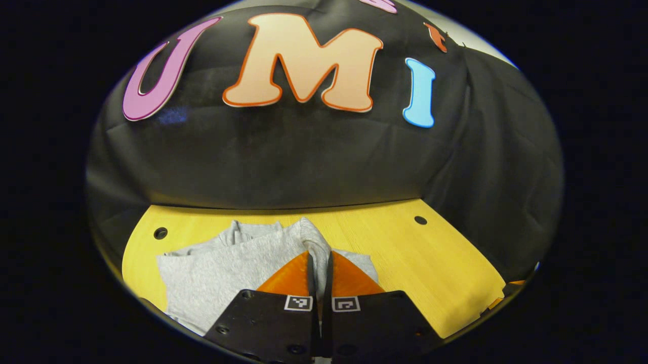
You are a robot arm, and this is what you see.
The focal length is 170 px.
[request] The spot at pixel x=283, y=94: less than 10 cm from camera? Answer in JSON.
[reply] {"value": false}
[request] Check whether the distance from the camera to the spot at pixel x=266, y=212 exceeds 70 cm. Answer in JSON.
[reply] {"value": false}
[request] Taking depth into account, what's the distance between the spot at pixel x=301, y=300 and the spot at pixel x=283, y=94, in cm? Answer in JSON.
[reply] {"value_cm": 36.7}
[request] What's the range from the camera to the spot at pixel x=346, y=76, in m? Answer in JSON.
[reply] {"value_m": 0.281}
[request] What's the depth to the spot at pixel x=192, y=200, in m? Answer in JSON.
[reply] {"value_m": 0.361}
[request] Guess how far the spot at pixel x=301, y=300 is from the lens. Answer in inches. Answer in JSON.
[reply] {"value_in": 2.5}
